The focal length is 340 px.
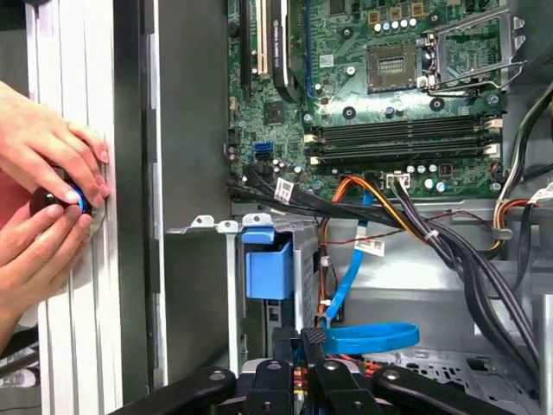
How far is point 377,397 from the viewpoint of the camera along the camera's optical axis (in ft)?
0.356

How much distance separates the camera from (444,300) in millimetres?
311

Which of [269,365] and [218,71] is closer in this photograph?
[269,365]

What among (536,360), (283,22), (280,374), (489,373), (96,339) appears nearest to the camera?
(280,374)

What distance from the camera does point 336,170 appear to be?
310 millimetres

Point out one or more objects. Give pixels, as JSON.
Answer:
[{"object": "flat blue cable", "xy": [362, 336]}]

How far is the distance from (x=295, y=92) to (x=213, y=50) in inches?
3.55

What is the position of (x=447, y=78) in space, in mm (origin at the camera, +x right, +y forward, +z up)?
(147, 288, 113)

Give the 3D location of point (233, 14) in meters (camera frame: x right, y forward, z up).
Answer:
(-0.042, 0.349, 0.202)

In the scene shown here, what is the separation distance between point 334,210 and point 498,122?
149mm

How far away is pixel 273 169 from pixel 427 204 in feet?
0.470

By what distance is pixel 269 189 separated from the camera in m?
0.272

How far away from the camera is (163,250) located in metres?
0.201

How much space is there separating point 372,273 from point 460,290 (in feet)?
0.256

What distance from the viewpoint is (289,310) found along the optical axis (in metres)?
0.201

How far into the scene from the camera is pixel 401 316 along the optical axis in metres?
0.322

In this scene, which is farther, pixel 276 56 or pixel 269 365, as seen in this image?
pixel 276 56

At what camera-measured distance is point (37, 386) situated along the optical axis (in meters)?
1.467
